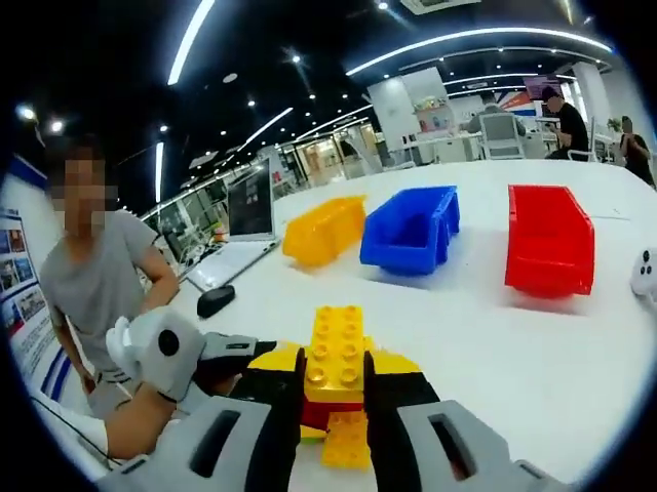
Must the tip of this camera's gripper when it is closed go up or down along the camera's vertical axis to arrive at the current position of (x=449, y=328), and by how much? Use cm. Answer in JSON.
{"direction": "down", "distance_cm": 2.6}

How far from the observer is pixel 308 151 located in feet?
15.85

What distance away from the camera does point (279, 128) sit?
4.69 meters

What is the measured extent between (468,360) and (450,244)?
0.676 ft

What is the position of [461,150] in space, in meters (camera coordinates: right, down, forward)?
(1.715, -1.310, 2.319)

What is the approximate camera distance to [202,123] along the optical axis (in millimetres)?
3008

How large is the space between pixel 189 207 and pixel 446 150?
5545 millimetres

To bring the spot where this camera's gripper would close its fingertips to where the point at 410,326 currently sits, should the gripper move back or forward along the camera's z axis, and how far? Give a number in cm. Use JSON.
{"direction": "forward", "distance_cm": 8.1}

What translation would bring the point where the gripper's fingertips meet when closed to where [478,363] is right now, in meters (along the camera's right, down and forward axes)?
(0.114, 0.045, 0.008)

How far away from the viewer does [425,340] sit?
0.605 feet

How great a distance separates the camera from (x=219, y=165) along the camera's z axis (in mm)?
4627

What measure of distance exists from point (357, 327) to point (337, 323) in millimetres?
13

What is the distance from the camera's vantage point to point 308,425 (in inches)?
5.07

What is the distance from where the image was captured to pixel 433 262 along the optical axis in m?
0.24

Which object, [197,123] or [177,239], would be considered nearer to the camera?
[177,239]

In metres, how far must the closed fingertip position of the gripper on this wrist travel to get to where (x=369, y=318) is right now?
0.12

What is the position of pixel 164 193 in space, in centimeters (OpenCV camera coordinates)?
(-427.4, -138.7, 414.6)

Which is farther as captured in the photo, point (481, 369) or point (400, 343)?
point (400, 343)

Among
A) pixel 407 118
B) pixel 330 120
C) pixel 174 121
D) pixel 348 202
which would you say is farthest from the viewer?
pixel 330 120

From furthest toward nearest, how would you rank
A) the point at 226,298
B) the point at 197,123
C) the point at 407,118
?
the point at 407,118, the point at 197,123, the point at 226,298

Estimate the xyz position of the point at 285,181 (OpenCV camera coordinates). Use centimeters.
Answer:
(-118.8, -165.7, 518.6)

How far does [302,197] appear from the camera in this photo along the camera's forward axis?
124.8 centimetres

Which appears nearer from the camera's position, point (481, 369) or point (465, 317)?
point (481, 369)

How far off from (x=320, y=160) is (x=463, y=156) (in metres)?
3.39

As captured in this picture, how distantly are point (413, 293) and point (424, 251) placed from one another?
0.05m

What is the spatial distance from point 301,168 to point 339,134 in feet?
4.15

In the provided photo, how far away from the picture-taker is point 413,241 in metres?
0.36
